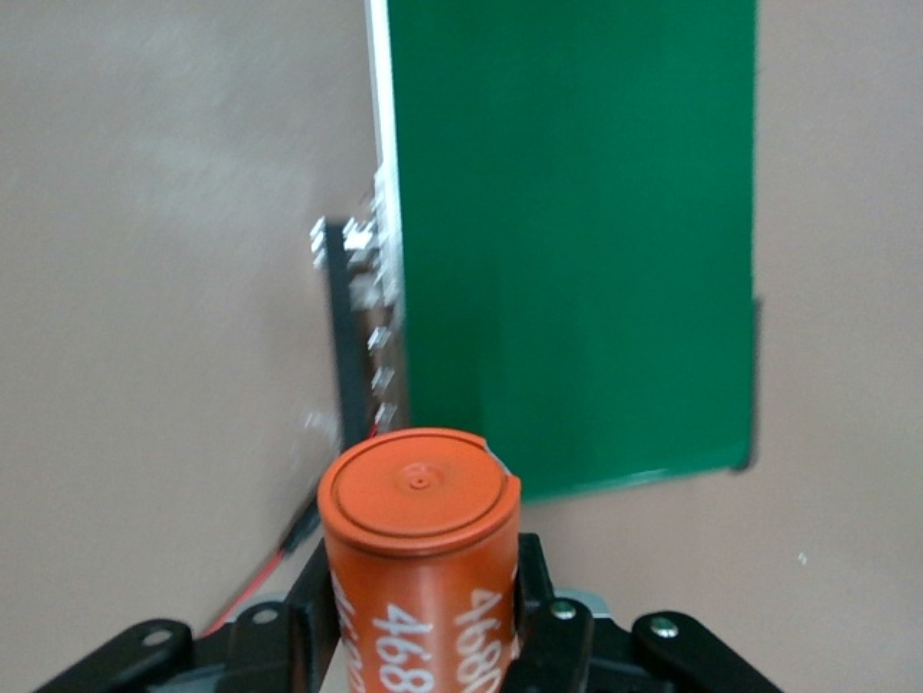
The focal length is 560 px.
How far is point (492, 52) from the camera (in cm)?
19.3
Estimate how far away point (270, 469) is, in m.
0.263
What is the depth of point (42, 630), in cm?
24.8
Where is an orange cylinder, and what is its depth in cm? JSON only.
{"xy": [418, 504], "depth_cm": 12.5}
